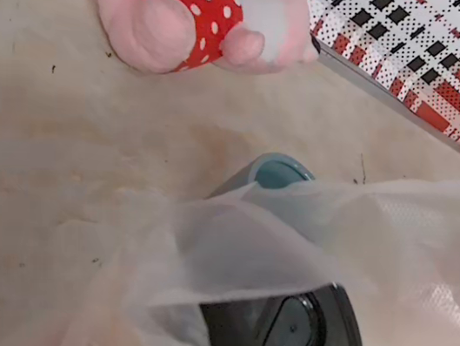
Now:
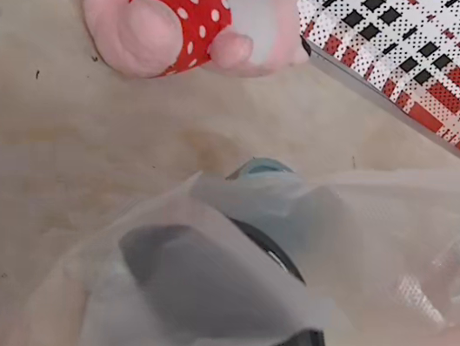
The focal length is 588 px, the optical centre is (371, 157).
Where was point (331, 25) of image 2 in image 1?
[340, 24]
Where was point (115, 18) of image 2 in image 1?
[129, 14]
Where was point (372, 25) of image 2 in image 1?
[380, 24]
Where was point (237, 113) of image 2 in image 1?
[248, 110]
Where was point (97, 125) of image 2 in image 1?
[111, 120]
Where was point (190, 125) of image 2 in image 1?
[202, 120]
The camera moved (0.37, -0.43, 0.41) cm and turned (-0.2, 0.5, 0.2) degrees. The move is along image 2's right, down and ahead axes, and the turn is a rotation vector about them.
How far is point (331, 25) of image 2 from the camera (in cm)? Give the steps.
Same point in image 1: (340, 24)
Lens distortion: small, but non-square pixels can throw off triangulation
Depth by eye ≈ 71.6 cm
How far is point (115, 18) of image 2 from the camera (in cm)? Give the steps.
Same point in image 1: (129, 14)
Lens distortion: small, but non-square pixels can throw off triangulation
Depth by eye ≈ 39.4 cm
